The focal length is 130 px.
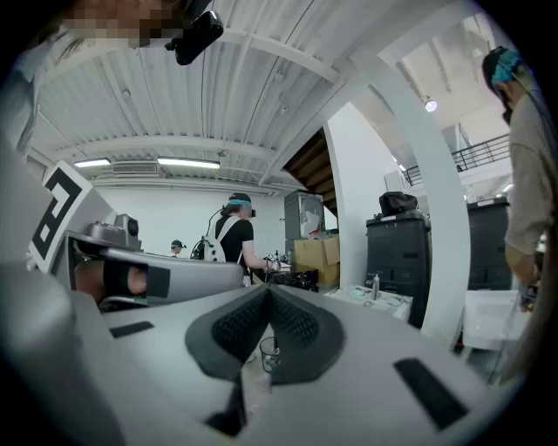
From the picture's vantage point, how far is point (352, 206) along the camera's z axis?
1.272 metres

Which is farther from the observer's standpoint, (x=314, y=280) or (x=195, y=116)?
(x=195, y=116)

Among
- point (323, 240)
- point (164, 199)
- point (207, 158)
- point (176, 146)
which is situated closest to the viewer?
point (323, 240)

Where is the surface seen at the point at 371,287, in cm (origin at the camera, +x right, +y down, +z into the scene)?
(87.3, 58.6, 93.2)

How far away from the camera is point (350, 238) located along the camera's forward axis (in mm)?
1194

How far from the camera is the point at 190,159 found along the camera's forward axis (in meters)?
1.872

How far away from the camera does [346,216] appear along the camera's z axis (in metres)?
1.208

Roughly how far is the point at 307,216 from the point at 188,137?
235.1 centimetres

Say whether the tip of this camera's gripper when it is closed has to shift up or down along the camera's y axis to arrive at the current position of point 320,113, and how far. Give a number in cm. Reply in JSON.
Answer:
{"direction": "up", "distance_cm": 134.1}

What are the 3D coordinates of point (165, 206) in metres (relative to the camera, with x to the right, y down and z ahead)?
(-2.664, -0.374, 2.682)

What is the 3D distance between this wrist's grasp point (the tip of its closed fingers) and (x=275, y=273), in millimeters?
1076

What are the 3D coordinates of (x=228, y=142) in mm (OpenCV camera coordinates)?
(-756, -1353, 1964)

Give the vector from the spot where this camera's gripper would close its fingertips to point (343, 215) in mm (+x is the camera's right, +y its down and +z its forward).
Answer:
(708, -118, 1122)

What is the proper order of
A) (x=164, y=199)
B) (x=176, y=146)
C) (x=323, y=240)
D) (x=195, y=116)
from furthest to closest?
(x=164, y=199) > (x=176, y=146) > (x=195, y=116) > (x=323, y=240)

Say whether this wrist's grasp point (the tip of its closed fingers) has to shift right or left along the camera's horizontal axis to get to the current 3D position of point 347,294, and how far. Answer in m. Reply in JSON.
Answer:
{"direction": "right", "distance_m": 0.512}

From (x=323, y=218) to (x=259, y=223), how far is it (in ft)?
6.332

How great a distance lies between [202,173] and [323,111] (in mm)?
3003

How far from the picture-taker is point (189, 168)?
2708 mm

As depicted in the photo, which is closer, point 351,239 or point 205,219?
point 351,239

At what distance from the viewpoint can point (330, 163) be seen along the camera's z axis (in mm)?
2200

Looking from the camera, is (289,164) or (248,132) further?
(289,164)

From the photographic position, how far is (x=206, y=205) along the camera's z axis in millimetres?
3096

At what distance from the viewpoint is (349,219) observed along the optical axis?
1.220m

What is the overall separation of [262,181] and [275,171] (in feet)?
1.596

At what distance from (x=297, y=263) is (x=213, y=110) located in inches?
91.36

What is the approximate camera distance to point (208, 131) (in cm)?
172.3

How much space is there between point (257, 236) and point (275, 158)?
6.886 ft
